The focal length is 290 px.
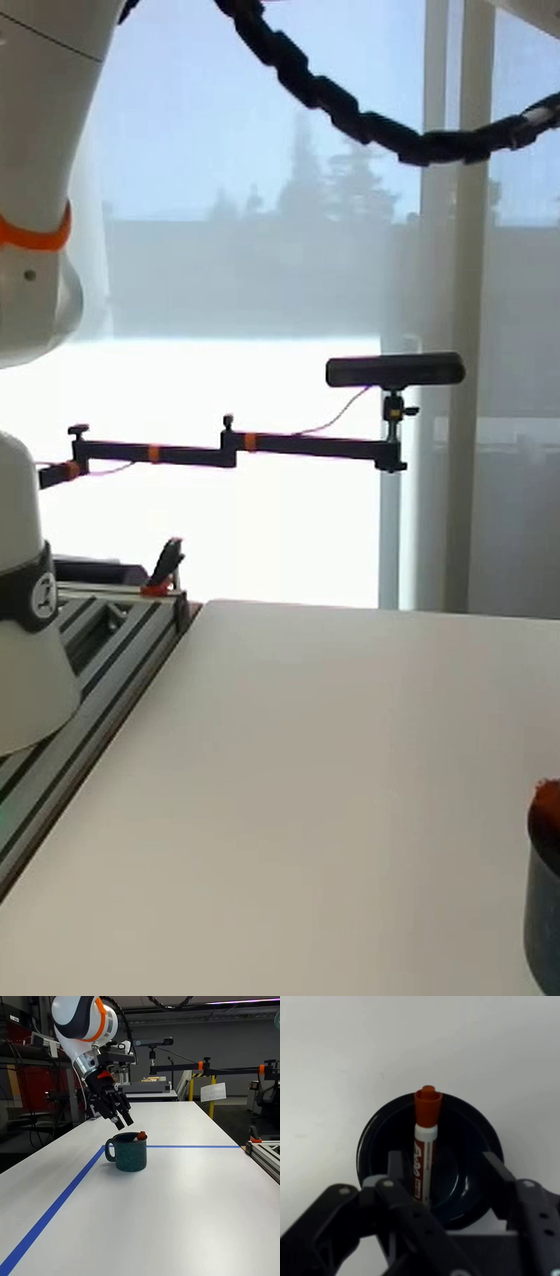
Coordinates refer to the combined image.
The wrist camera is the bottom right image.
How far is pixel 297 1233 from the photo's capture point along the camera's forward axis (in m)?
0.089

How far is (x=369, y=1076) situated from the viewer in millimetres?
307

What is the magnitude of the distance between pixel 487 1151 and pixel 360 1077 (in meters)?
0.165

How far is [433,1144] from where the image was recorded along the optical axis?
0.216 metres

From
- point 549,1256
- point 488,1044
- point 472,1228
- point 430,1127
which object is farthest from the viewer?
point 488,1044

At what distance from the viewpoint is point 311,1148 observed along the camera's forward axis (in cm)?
28.4

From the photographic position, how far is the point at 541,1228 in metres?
0.094

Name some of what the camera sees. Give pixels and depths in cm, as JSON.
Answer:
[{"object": "mug", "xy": [463, 1134], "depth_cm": 22.9}, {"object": "dry-erase marker", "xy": [425, 1146], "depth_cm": 21.5}]

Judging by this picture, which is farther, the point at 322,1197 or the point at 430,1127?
the point at 430,1127

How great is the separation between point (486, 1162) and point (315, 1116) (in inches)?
7.81

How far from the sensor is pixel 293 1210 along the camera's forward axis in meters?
0.269

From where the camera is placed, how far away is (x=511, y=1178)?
13.8 cm

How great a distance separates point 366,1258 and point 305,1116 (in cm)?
15.7

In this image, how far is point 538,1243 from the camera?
0.282ft

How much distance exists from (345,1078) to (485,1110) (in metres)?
0.154

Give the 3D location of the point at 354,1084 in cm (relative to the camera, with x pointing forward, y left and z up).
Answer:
(30.3, 7.1, 5.6)

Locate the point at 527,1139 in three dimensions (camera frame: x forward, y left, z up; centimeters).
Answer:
(31.2, -11.0, -0.3)

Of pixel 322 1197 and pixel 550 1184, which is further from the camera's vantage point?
pixel 550 1184
